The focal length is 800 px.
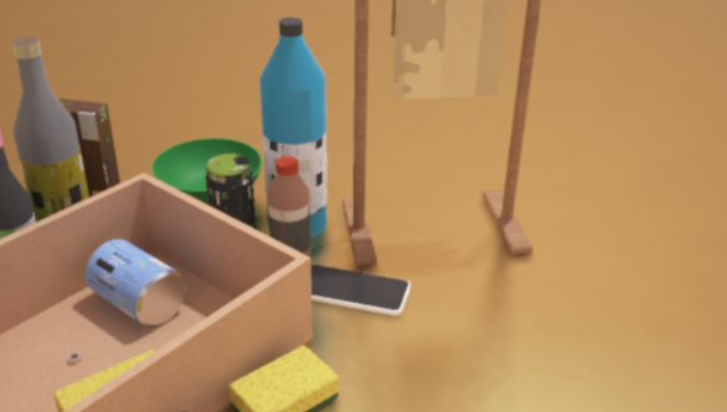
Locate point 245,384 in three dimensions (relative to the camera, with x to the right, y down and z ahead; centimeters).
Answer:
(-12.7, 19.2, 87.3)

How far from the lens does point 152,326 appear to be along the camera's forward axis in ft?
3.259

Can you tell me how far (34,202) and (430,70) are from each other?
0.549 meters

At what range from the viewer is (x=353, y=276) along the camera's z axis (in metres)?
1.076

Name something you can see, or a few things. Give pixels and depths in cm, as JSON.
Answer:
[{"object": "sponge", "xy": [283, 391], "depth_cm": 86.4}, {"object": "phone", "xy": [358, 289], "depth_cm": 105.1}, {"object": "jar", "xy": [231, 188], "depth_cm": 107.7}]

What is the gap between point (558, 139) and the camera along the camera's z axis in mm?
1441

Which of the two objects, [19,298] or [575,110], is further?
[575,110]

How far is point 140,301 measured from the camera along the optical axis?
37.44 inches

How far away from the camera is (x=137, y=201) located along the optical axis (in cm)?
107.3

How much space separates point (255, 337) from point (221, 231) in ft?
0.542

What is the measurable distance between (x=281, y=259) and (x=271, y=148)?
21.0cm

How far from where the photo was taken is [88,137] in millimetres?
1108

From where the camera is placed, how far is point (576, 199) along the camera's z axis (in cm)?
126.7

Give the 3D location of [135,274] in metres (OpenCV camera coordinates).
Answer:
(-0.272, 0.081, 0.966)

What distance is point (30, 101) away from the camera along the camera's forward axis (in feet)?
3.296

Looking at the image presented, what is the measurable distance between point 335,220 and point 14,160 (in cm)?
56.6
